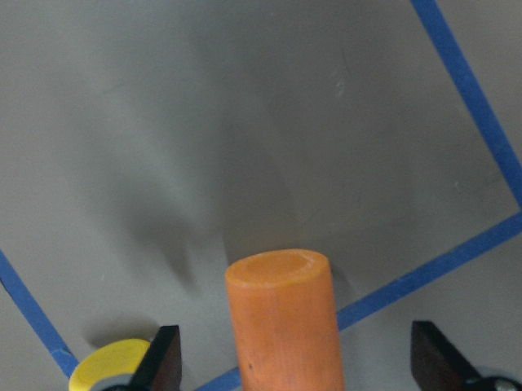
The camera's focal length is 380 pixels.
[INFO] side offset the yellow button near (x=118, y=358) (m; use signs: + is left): 0.08
